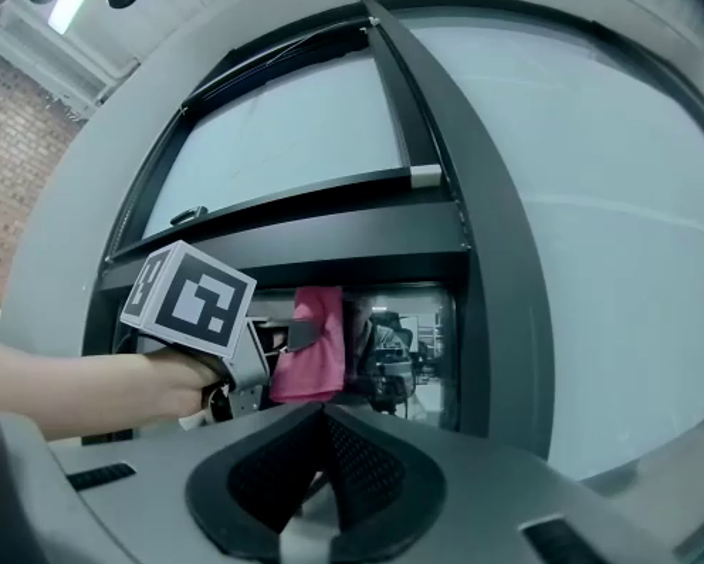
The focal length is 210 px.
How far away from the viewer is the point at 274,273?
0.267m

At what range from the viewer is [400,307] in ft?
0.980

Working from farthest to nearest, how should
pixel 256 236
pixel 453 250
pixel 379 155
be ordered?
pixel 379 155 > pixel 256 236 > pixel 453 250

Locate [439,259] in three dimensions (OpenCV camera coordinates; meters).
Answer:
(0.092, -0.024, 0.220)

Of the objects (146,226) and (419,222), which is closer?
(419,222)

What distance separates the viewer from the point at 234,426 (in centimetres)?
6.6

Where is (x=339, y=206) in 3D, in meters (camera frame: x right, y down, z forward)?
(-0.014, -0.093, 0.259)

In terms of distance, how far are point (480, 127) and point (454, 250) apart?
0.578 ft

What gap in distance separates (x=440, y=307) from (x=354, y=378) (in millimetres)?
156

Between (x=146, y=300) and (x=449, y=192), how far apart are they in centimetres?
29.6

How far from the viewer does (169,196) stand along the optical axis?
529mm

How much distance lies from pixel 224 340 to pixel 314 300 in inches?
5.72

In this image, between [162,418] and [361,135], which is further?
[361,135]

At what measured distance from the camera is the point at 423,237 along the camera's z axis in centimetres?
21.5

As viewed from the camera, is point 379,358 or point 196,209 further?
point 196,209

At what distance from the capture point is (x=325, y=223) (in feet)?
0.810

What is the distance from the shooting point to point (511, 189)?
19.0cm

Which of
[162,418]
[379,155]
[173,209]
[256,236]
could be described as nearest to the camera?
[162,418]

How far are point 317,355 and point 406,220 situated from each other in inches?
7.22

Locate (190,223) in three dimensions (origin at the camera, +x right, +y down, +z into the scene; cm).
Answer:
(-27.3, -10.6, 30.4)

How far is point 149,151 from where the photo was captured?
1.765 ft

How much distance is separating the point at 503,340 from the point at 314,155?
44.4 cm

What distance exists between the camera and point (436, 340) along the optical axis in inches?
10.81
